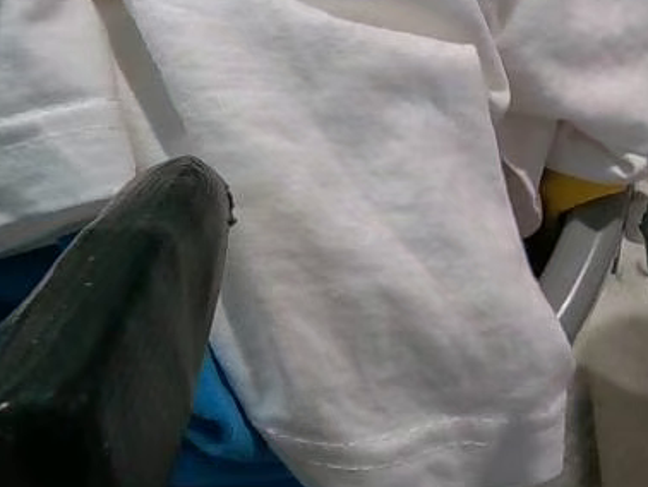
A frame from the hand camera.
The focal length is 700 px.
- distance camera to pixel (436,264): 0.121 m
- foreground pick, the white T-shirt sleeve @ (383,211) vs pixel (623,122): the white T-shirt sleeve @ (383,211)
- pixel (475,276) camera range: 0.124 m
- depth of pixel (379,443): 0.120 m
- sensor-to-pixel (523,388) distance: 0.124 m
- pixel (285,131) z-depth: 0.117 m
